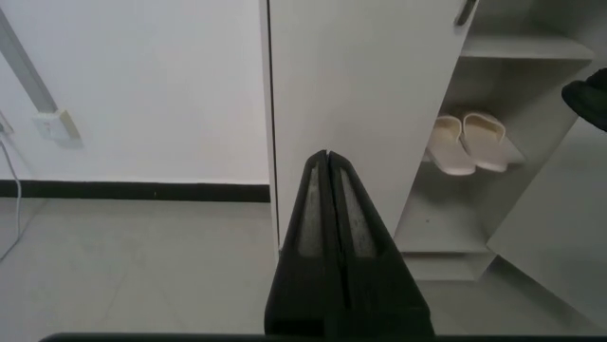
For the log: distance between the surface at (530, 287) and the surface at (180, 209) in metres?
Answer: about 0.826 m
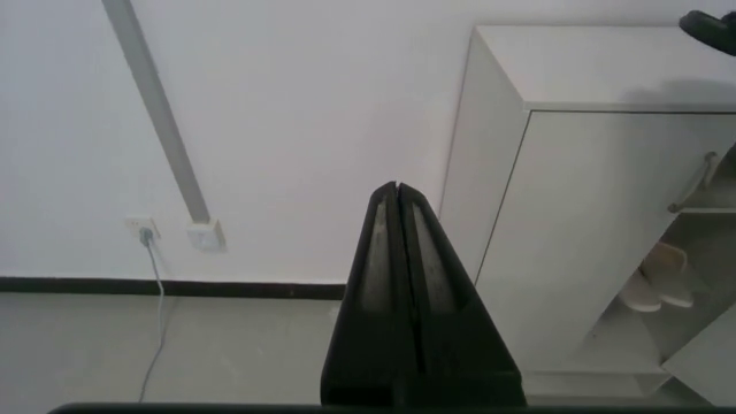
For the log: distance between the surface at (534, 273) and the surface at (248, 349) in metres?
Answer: about 0.641 m
